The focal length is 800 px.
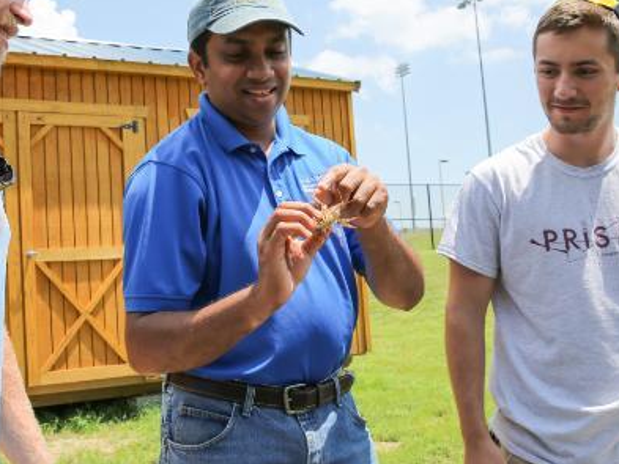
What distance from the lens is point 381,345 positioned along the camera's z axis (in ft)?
46.5

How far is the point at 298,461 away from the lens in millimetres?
2105

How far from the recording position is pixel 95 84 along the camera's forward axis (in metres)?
8.98

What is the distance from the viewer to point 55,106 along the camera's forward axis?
8621mm

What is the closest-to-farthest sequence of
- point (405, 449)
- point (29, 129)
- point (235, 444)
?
point (235, 444), point (405, 449), point (29, 129)

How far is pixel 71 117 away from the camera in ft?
28.7

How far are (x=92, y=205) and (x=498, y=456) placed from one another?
7178 mm

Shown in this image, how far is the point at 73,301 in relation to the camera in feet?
28.5

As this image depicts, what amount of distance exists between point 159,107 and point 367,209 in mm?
7683

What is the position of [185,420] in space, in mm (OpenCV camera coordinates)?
(-327, 494, 2100)

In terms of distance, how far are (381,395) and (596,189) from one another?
23.7 feet

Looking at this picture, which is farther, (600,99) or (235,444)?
(600,99)

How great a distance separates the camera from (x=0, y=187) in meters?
1.65

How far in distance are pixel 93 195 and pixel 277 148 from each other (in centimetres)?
702

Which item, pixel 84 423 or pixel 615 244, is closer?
pixel 615 244

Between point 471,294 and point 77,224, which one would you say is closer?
point 471,294

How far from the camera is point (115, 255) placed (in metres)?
9.03

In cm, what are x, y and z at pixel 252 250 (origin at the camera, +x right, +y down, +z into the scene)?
(-15, 5, 212)

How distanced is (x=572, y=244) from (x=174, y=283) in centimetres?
129

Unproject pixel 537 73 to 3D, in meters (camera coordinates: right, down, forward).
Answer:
(0.73, -0.51, 2.63)

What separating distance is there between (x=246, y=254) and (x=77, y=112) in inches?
285

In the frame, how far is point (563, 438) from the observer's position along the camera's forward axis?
8.06 feet

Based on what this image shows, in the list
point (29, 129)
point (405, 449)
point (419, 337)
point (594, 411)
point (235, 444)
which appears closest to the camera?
point (235, 444)
